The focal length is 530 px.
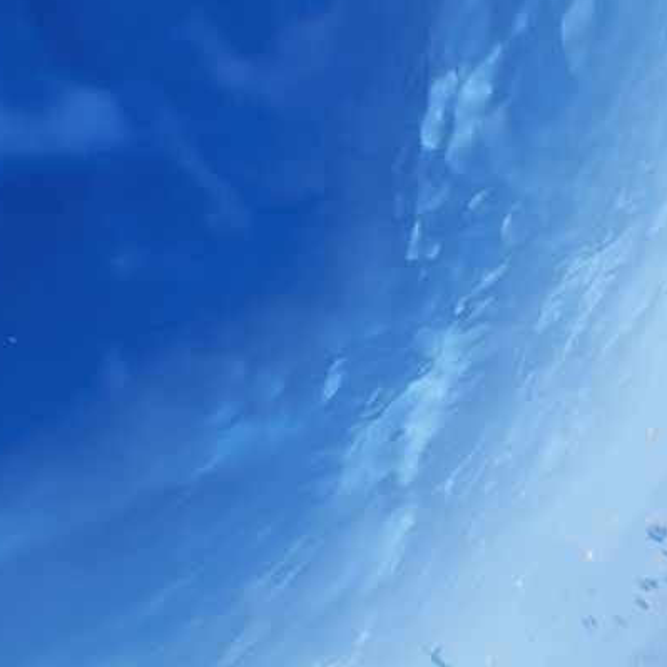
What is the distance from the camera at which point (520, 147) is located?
45.3ft

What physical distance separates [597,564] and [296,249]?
4469 cm

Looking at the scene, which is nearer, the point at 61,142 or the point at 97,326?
the point at 61,142

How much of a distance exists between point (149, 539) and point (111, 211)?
7193 mm

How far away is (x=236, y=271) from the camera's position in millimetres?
9836

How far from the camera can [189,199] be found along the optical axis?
340 inches

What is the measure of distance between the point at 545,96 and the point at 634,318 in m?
22.9

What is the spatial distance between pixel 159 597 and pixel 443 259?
35.7ft

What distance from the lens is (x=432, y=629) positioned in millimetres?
36147

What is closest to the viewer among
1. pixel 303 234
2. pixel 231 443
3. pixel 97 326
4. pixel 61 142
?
pixel 61 142

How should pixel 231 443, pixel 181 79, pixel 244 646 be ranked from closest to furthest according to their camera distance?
pixel 181 79
pixel 231 443
pixel 244 646

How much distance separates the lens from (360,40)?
9.20m

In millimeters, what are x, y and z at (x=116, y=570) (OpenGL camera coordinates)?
(-4459, -5008, -11541)

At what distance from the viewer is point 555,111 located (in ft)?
46.1

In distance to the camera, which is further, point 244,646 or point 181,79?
point 244,646

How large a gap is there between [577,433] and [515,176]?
93.9 ft

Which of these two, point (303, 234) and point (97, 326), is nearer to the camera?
point (97, 326)

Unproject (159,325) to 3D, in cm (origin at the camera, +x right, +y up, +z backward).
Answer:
(-279, 9, -935)

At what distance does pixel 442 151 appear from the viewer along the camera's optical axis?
11.9 metres

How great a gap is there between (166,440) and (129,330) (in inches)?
105

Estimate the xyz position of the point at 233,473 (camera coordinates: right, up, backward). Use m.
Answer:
(-2.23, -3.28, -12.53)

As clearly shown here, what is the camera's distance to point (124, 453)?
1018cm

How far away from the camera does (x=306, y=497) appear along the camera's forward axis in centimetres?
1527
